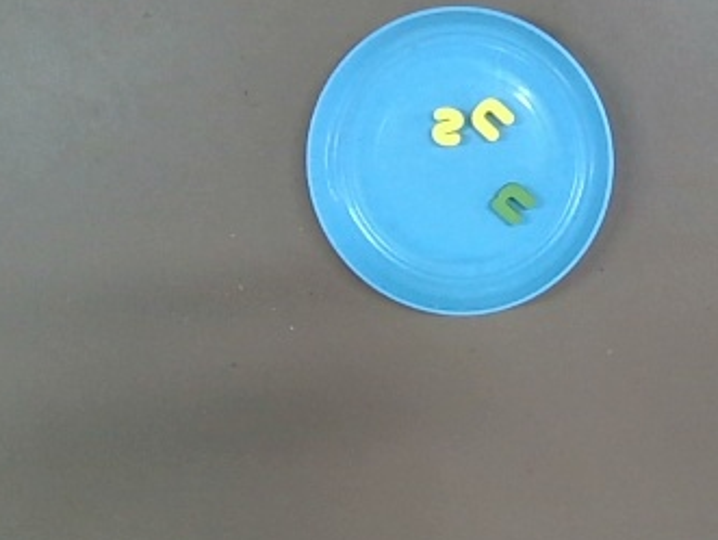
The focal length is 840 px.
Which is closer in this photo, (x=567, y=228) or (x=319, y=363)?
(x=567, y=228)

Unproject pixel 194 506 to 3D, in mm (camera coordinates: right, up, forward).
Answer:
(-120, -175, 644)

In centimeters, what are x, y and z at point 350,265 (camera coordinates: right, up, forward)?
(-0.4, 0.3, 56.4)

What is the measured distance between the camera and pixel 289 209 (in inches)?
23.04

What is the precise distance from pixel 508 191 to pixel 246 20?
20.6 cm

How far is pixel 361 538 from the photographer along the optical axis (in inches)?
24.60

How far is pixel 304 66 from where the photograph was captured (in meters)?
0.564

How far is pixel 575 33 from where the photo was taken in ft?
1.729

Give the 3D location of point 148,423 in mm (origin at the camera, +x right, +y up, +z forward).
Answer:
(-151, -112, 637)

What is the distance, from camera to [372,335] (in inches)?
23.31

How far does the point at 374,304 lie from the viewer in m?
0.588

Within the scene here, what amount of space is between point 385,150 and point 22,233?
266mm

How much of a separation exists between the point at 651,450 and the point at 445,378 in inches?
6.07

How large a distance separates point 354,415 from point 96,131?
10.41 inches

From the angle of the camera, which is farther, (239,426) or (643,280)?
(239,426)

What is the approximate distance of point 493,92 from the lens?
538 millimetres

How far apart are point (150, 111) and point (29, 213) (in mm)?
116

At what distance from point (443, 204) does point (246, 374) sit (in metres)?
0.188

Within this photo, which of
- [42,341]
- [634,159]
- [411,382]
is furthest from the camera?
[42,341]

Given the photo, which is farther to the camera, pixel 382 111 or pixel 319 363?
pixel 319 363

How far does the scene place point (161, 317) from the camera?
0.618 meters

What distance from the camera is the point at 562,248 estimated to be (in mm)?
541

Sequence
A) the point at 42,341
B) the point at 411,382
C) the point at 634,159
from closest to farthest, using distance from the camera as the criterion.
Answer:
1. the point at 634,159
2. the point at 411,382
3. the point at 42,341
